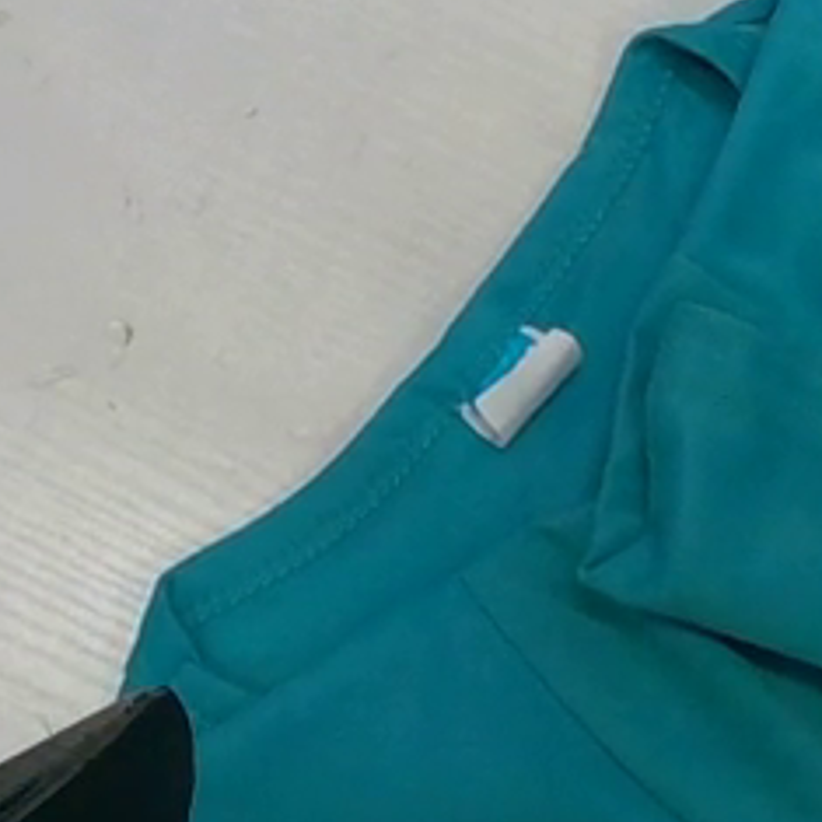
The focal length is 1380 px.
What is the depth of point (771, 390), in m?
0.28
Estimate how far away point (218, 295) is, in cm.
28.1
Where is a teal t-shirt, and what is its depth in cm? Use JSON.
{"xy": [557, 704], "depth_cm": 27.2}
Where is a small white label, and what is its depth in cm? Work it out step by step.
Pixel: (540, 362)
Endpoints: (476, 432), (561, 334)
Span in pixels = √((561 - 476)² + (432 - 334)²) = 130 px
True span ≈ 2.6 cm
Depth = focal length · true span / span in pixels = 1380 · 2.6 / 130 = 27.6 cm
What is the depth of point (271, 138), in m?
0.29
